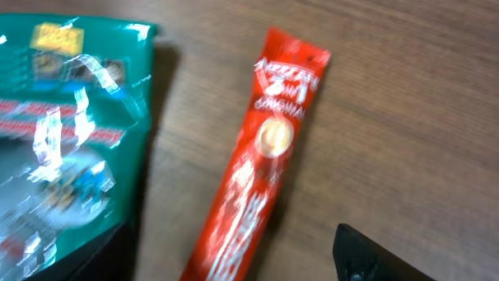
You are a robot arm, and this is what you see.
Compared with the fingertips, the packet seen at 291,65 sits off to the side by 2.7 cm to the right.
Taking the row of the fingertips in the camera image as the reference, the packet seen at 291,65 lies above it.
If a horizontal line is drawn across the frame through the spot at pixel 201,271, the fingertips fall above it.
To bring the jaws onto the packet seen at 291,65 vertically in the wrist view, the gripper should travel 5.0 cm up.
